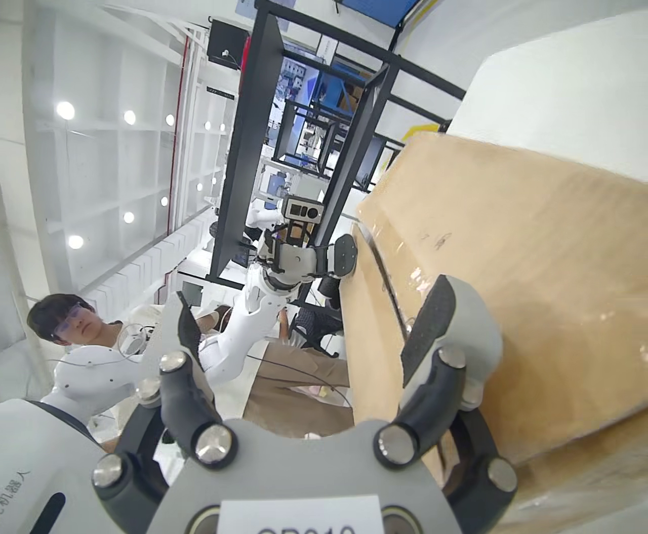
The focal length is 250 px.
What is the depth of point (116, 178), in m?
3.707
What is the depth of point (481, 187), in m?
0.156
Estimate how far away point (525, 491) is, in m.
0.087
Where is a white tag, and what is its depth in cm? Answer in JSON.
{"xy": [304, 516], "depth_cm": 4.6}
